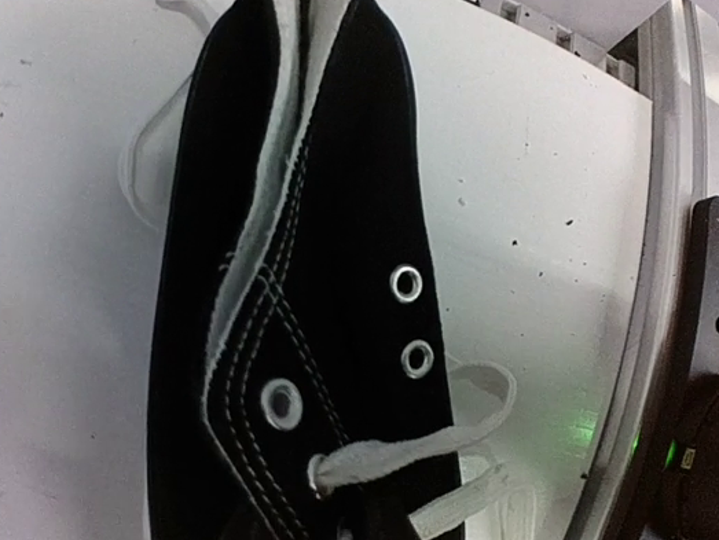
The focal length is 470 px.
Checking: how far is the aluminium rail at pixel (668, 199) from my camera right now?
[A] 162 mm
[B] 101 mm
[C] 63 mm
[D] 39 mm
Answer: [A]
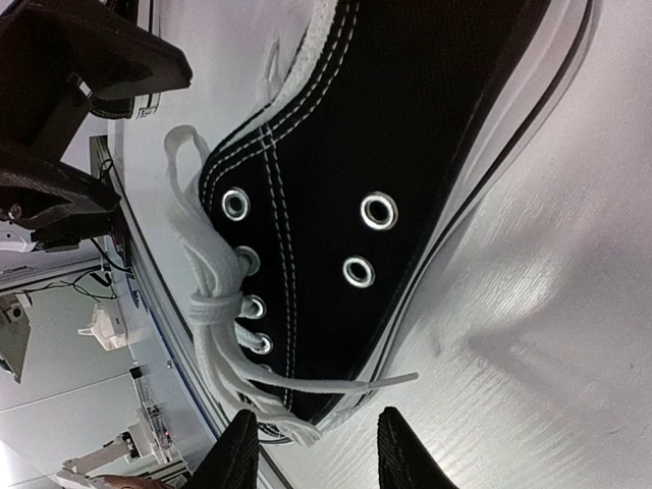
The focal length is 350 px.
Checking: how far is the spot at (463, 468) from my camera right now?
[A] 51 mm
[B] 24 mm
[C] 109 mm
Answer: [C]
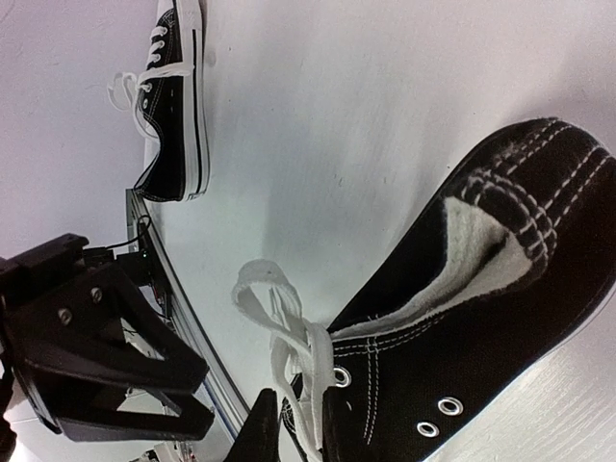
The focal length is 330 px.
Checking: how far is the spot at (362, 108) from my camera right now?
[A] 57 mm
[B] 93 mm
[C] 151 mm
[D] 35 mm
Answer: [C]
